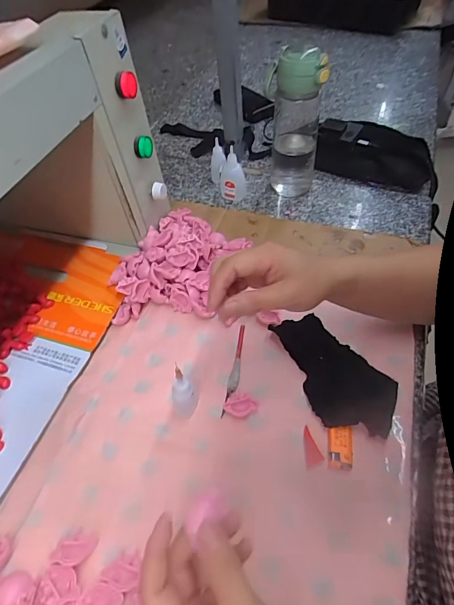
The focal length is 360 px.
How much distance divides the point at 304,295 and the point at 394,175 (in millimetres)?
453

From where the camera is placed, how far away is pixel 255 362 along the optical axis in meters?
0.44

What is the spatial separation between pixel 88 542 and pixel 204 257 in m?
0.35

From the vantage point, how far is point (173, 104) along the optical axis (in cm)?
86.5

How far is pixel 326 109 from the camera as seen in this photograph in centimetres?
78.5

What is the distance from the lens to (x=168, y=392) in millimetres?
424

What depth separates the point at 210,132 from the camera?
770mm

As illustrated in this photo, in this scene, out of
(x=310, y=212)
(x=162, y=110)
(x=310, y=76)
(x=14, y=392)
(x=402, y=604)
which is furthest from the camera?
(x=162, y=110)

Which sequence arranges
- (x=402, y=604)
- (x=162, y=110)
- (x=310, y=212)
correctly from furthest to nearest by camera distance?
(x=162, y=110), (x=310, y=212), (x=402, y=604)

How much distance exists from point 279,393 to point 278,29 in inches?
40.98

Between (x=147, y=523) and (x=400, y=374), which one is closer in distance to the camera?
(x=147, y=523)

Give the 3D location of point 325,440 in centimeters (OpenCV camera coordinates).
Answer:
(10.0, 14.0, 37.0)

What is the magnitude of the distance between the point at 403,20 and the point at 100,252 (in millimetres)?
968

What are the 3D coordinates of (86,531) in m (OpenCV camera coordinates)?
(-0.133, 0.217, 0.345)

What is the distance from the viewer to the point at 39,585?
1.030 feet

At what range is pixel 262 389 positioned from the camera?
1.369 feet

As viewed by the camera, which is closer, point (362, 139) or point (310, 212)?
point (310, 212)

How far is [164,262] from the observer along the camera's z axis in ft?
1.61

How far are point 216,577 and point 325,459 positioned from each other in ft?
0.60

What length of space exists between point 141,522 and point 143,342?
7.90 inches

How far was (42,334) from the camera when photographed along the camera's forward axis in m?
0.47

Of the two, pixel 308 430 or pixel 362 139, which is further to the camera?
pixel 362 139

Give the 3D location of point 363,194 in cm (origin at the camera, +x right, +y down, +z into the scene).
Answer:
(23.0, -18.1, 61.4)
